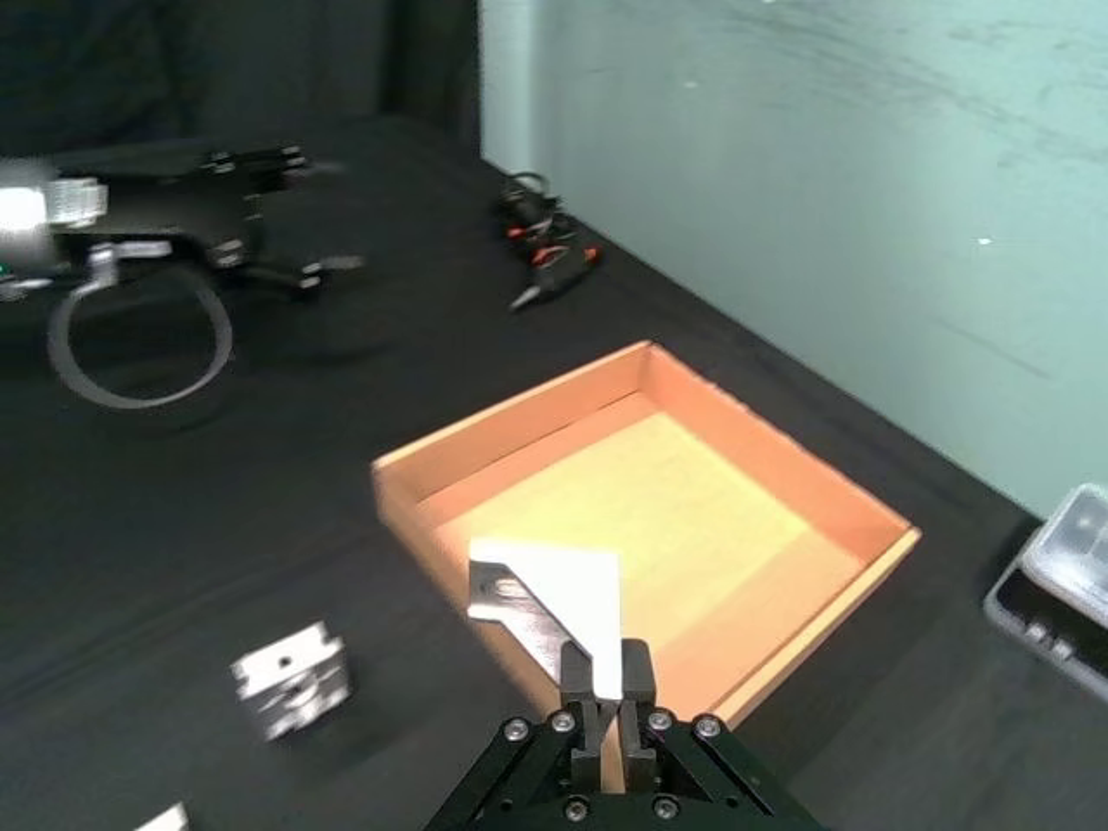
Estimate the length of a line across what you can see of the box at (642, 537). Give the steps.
Actual span ≈ 20.4 cm
Opposite edges: (472, 417), (807, 653)
Span in pixels = √((807 − 472)² + (653 − 417)²) = 410 px
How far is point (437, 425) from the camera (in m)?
0.431
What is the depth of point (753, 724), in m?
0.305
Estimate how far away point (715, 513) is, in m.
0.397
